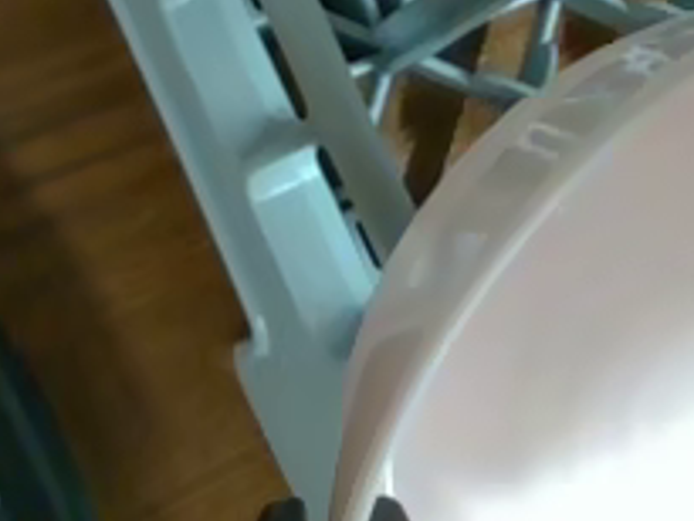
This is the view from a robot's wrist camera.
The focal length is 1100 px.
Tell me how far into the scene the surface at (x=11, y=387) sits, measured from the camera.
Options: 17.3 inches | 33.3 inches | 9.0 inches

9.0 inches

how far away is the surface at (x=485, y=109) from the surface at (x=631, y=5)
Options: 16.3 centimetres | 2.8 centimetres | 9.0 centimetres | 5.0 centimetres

5.0 centimetres

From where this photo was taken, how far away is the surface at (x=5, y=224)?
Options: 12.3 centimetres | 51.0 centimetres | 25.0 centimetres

25.0 centimetres

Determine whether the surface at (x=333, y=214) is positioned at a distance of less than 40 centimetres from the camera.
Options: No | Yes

Yes

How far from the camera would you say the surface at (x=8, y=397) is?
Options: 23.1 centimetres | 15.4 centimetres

23.1 centimetres

